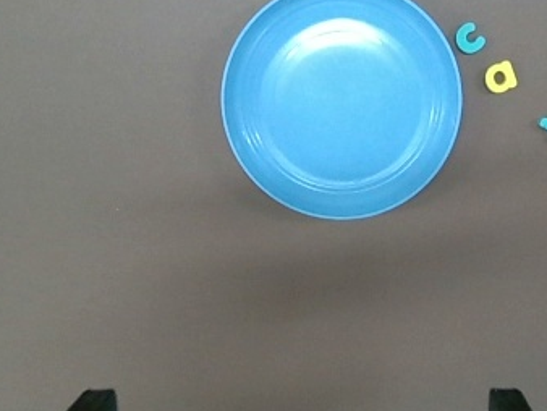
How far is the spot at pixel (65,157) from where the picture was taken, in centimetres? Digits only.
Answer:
56.7
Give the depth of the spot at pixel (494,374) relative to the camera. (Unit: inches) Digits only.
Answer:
22.8
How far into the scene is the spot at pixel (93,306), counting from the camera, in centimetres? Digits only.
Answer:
59.9
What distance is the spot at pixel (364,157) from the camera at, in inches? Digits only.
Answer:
21.1
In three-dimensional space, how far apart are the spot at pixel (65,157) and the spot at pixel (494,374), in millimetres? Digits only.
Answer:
437
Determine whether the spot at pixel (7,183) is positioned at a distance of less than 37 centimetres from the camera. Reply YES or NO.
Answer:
NO.
